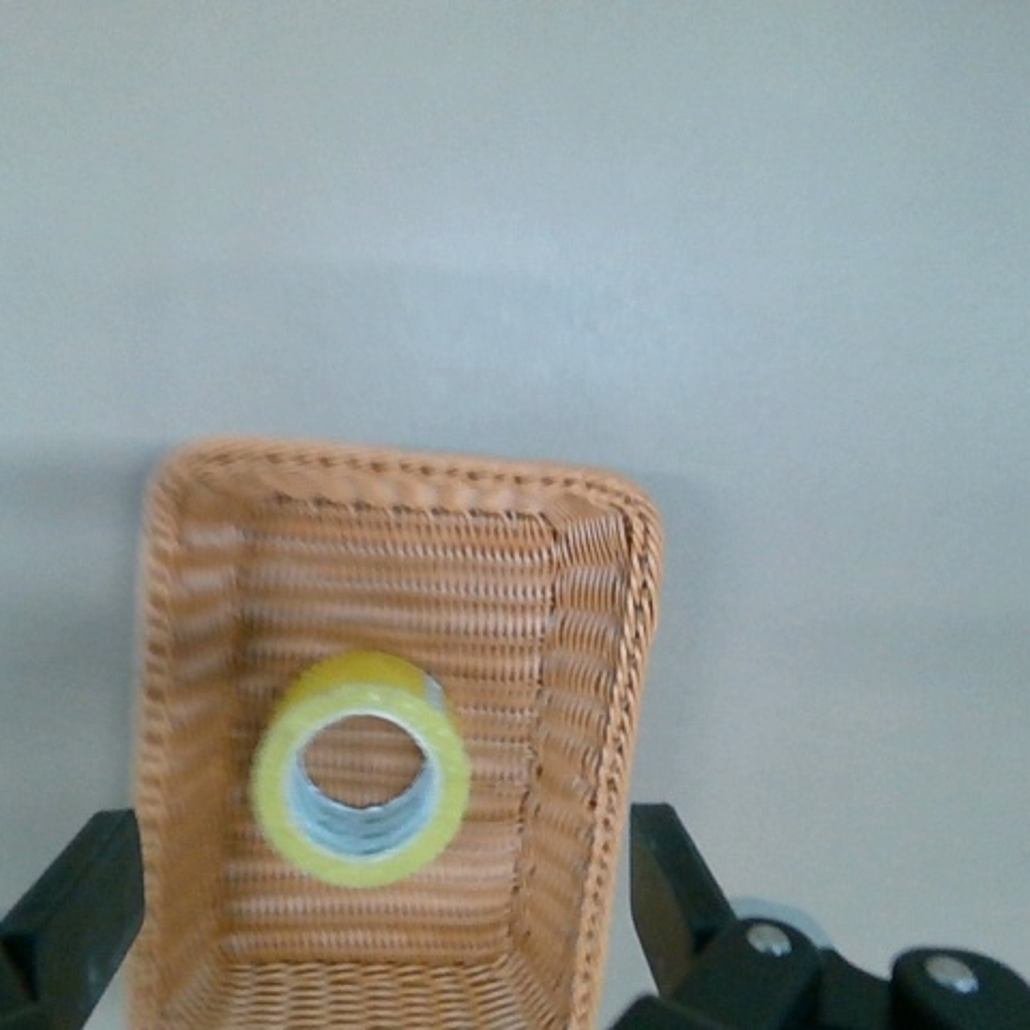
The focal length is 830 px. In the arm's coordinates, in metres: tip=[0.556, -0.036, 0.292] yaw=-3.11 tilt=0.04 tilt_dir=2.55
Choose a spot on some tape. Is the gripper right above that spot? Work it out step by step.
Tape: pixel (337, 842)
Going straight down, the gripper lands at: (396, 556)
Error right in the image ≈ -0.034 m
Error up in the image ≈ -0.145 m
Image right, in the arm's axes = (cos(yaw), sin(yaw)) = (cos(-3.11), sin(-3.11)) = (-1.000, -0.032)
Image up, in the arm's axes = (-sin(yaw), cos(yaw)) = (0.032, -1.000)
Move = error right · image right + error up · image up = -0.034 · (-1.000, -0.032) + (-0.145) · (0.032, -1.000) = (0.029, 0.146) m
New position = tip + move = (0.556, -0.036) + (0.029, 0.146) = (0.585, 0.110) m
Distance to move = √(0.029² + 0.146²) = 0.149 m
Lined up (within 0.02 m)? 0.149 ≥ 0.02, so no
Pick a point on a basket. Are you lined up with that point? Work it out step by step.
Basket: pixel (501, 574)
Going straight down, the gripper lands at: (396, 556)
Error right in the image ≈ 0.056 m
Error up in the image ≈ -0.011 m
Image right, in the arm's axes = (cos(yaw), sin(yaw)) = (cos(-3.11), sin(-3.11)) = (-1.000, -0.032)
Image up, in the arm's axes = (-sin(yaw), cos(yaw)) = (0.032, -1.000)
Move = error right · image right + error up · image up = 0.056 · (-1.000, -0.032) + (-0.011) · (0.032, -1.000) = (-0.056, 0.009) m
New position = tip + move = (0.556, -0.036) + (-0.056, 0.009) = (0.500, -0.027) m
Distance to move = √((-0.056)² + 0.009²) = 0.057 m
Lined up (within 0.02 m)? 0.057 ≥ 0.02, so no
